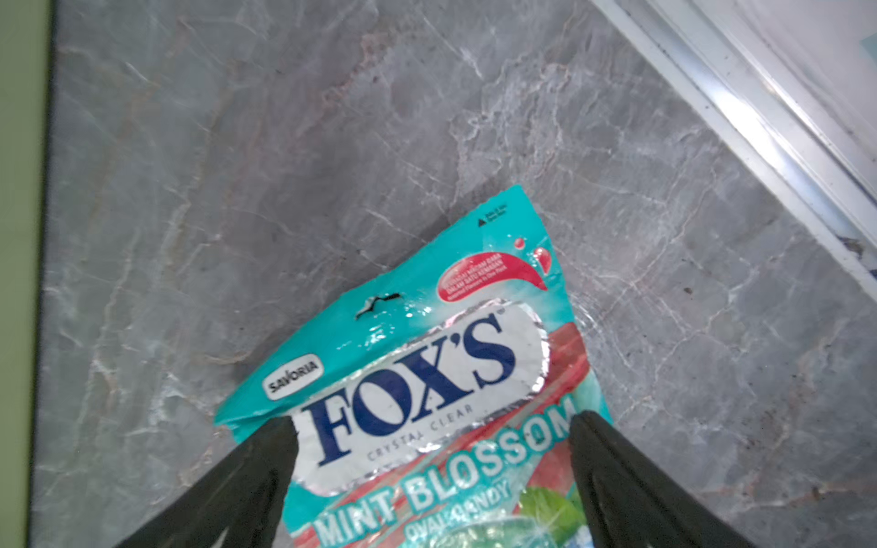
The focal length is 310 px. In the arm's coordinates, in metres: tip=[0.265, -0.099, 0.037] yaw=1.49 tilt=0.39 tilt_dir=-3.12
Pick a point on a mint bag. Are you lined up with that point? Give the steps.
Mint bag: at (427, 360)
Spot straight below the gripper: (434, 429)
Offset right in the picture ≈ -0.003 m
Offset up in the picture ≈ 0.020 m
Picture right, in the arm's axes = (cos(yaw), sin(yaw)) = (cos(1.49), sin(1.49)) = (0.081, 0.997)
Picture up, in the arm's axes = (-sin(yaw), cos(yaw)) = (-0.997, 0.081)
Move = offset right × picture right + offset up × picture up = -0.003 × (0.081, 0.997) + 0.020 × (-0.997, 0.081) = (-0.020, -0.001) m
Target = tip + move = (0.265, -0.099) + (-0.020, -0.001) = (0.245, -0.100) m
Length of the move = √((-0.020)² + (-0.001)²) = 0.02002 m
Lined up (within 0.02 m)? 0.02002 ≥ 0.02, so no
